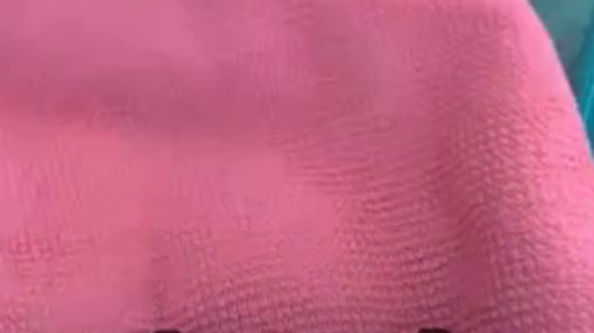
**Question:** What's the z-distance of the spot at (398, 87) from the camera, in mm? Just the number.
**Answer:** 125

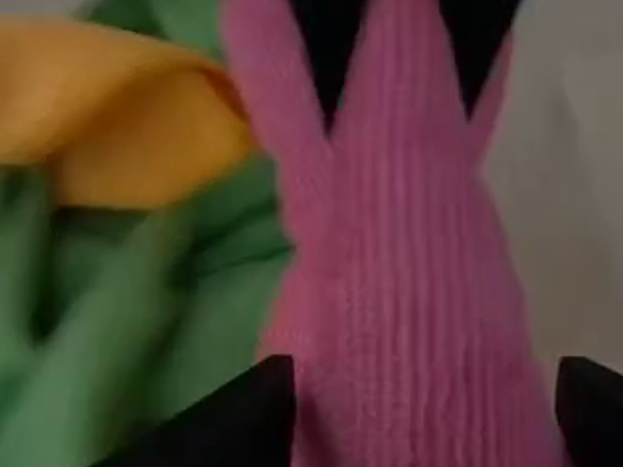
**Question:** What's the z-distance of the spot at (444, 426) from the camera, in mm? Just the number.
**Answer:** 84

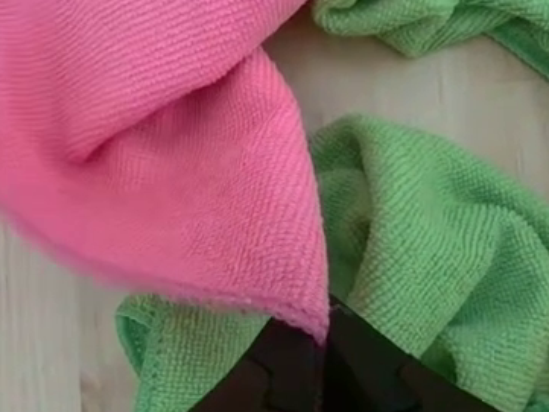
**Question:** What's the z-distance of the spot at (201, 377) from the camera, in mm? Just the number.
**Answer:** 135

